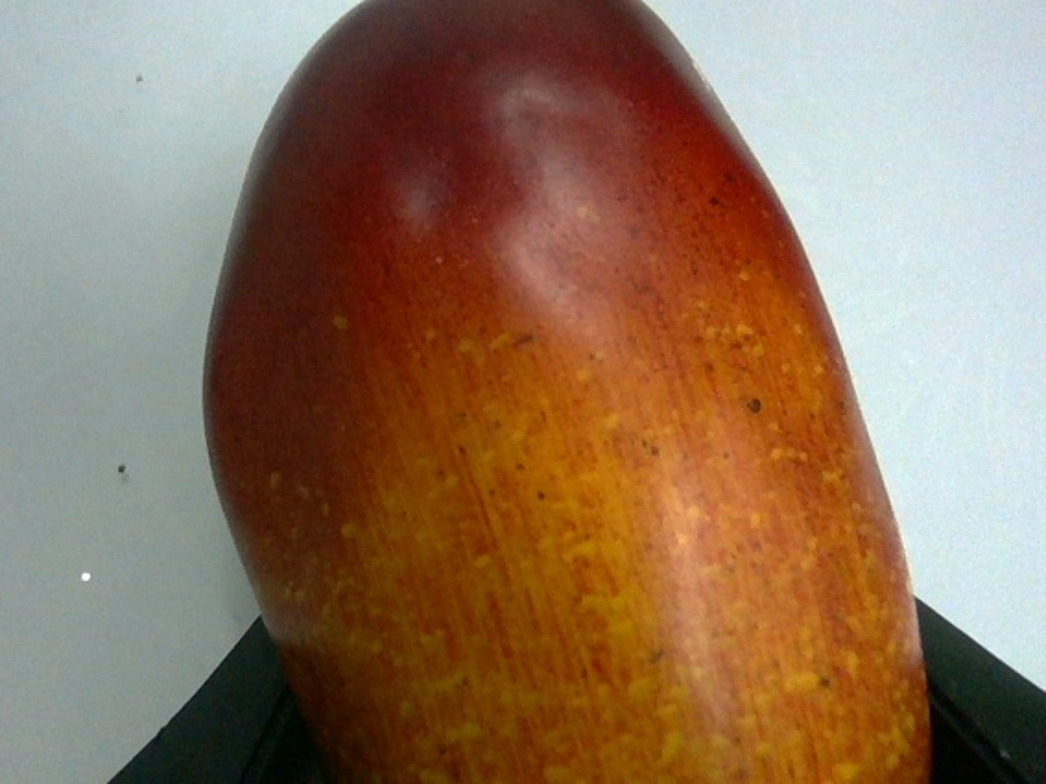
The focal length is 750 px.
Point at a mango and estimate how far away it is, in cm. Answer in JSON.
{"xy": [559, 434], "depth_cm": 5.8}
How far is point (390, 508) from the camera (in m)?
0.058
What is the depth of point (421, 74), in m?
0.066
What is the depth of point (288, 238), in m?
0.065
